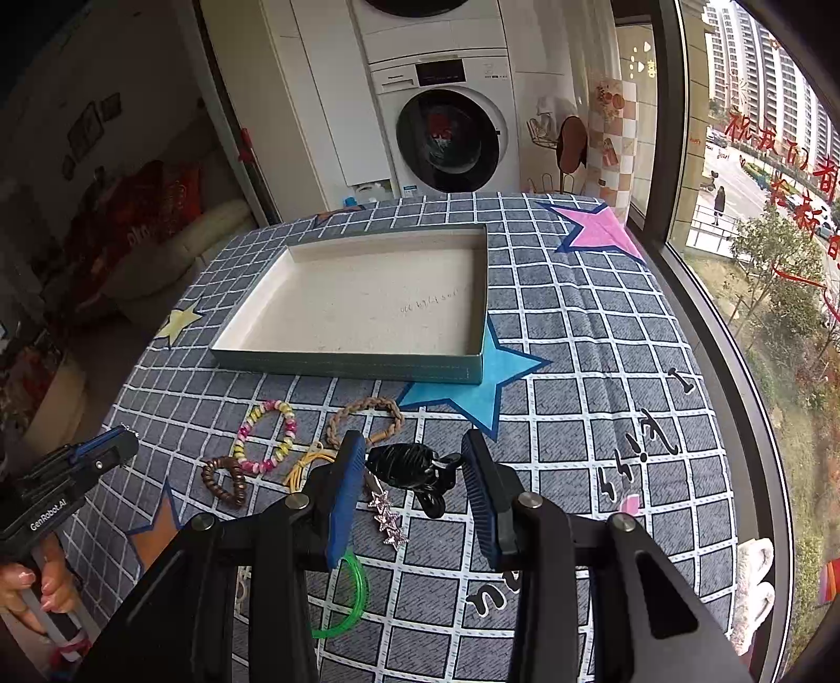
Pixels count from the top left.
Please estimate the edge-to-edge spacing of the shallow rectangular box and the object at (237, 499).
3.8 inches
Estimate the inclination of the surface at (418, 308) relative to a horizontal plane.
0 deg
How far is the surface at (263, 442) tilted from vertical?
90 deg
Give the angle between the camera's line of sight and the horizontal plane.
46 deg
